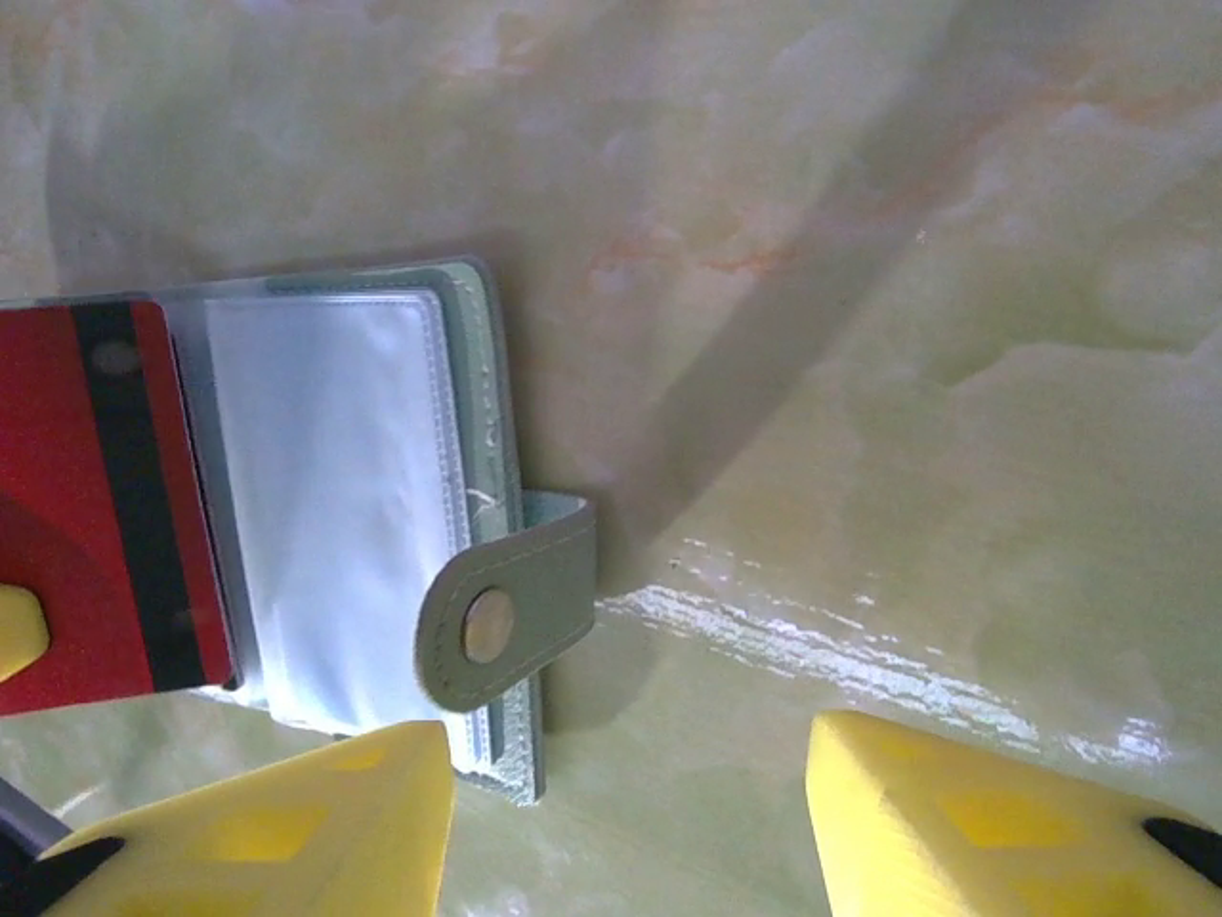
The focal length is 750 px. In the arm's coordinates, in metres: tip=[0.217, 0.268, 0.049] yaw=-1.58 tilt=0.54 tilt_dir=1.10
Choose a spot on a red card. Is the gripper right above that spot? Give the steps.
Red card: at (48, 459)
Spot straight below the gripper: (733, 636)
Offset right in the picture ≈ -0.134 m
Offset up in the picture ≈ 0.028 m
Picture right, in the arm's axes = (cos(yaw), sin(yaw)) = (cos(-1.58), sin(-1.58)) = (-0.009, -1.000)
Picture up, in the arm's axes = (-sin(yaw), cos(yaw)) = (1.000, -0.009)
Move = offset right × picture right + offset up × picture up = -0.134 × (-0.009, -1.000) + 0.028 × (1.000, -0.009) = (0.029, 0.134) m
New position = tip + move = (0.217, 0.268) + (0.029, 0.134) = (0.246, 0.402) m
Length of the move = √(0.029² + 0.134²) = 0.137 m
Lined up (within 0.02 m)? 0.137 ≥ 0.02, so no
